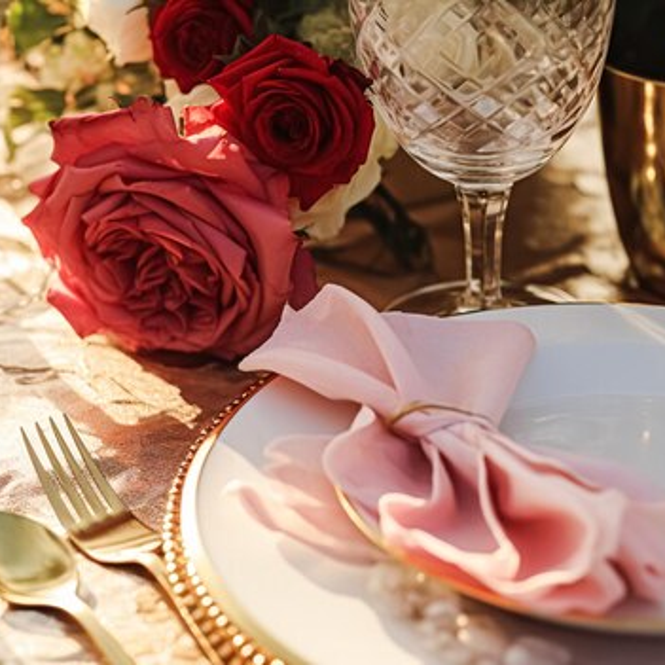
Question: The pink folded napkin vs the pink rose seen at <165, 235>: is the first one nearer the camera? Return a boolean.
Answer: True

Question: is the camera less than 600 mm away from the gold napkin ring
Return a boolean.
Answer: False

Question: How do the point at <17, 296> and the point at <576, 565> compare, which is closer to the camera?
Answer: The point at <576, 565>.

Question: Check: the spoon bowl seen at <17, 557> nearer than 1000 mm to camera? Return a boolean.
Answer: True

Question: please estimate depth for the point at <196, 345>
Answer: Approximately 976 mm.

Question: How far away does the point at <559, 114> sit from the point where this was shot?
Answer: Approximately 941 mm.

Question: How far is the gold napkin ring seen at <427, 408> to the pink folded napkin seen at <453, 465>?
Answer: Approximately 29 mm.

